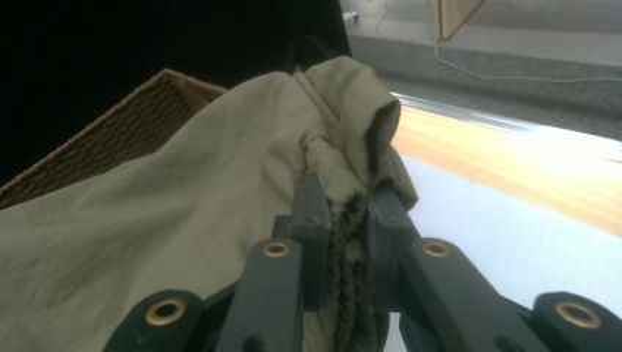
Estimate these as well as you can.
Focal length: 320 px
camera range to the bunched elastic waistband @ (345,220): 0.087 m
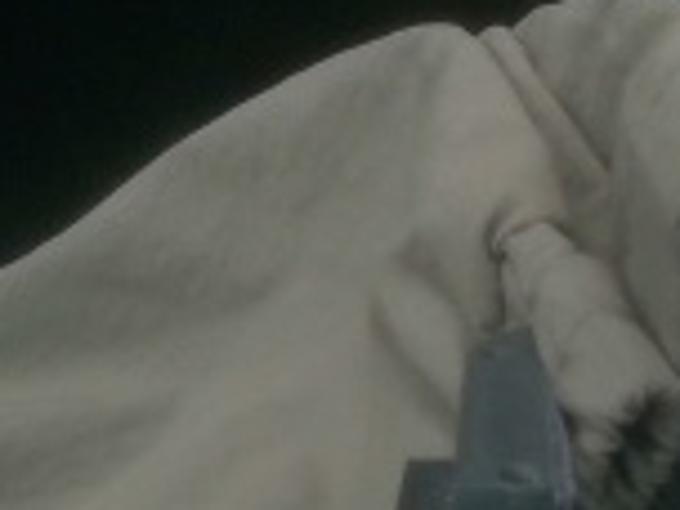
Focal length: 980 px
camera range to the surface at (15,212): 1.185 m
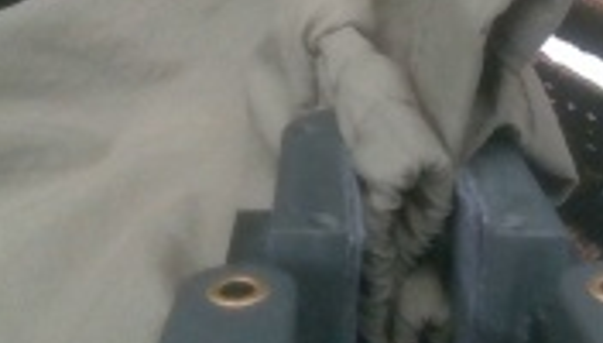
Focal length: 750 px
camera range to the cloth @ (25,156): 0.185 m
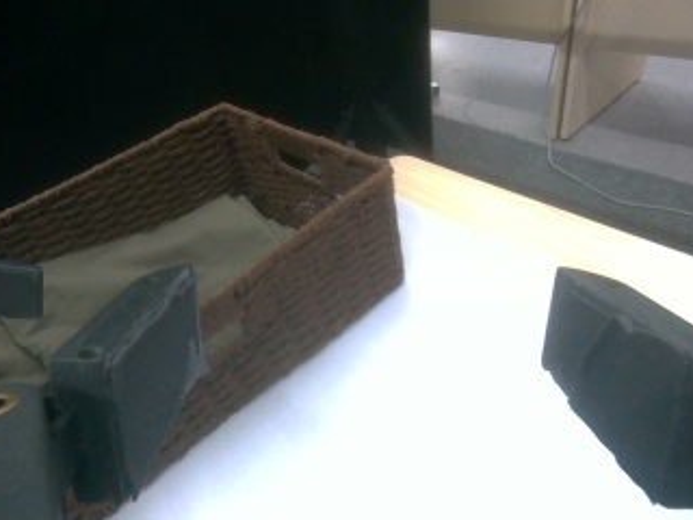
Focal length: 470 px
camera range to the cloth @ (152,258): 0.468 m
